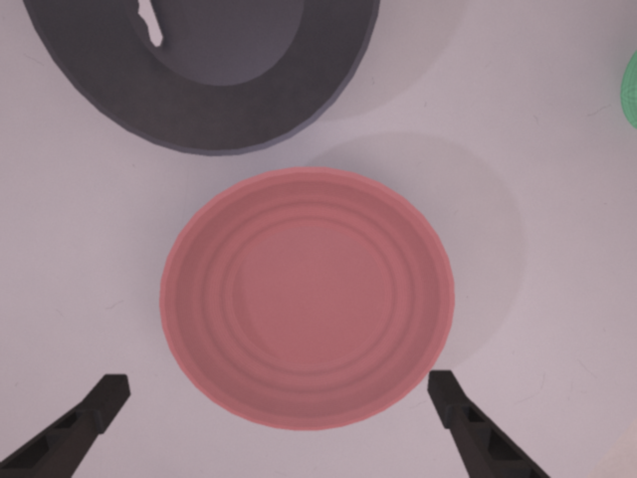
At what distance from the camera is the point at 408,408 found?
0.860ft

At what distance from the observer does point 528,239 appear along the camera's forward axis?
0.737 ft

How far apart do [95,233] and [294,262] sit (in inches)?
4.81

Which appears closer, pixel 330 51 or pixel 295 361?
pixel 330 51

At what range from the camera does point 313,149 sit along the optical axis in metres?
0.202

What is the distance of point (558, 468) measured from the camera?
0.287m

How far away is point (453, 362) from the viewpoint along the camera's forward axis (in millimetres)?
251

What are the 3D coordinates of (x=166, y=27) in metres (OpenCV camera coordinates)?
(-0.077, -0.108, 0.177)

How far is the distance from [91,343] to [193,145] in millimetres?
159

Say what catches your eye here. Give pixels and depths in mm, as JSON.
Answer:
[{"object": "plate", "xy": [307, 298], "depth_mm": 226}]

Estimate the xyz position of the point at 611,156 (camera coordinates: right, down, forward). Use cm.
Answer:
(17.8, -5.0, 21.0)

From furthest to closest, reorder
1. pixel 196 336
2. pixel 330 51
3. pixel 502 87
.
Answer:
pixel 196 336 → pixel 502 87 → pixel 330 51

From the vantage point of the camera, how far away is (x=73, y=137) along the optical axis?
0.639 ft

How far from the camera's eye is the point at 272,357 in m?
0.238

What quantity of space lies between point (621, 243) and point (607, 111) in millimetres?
87

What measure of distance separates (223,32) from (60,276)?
17.7 centimetres

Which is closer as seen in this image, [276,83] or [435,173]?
[276,83]

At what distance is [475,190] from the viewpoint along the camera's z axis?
0.700 feet
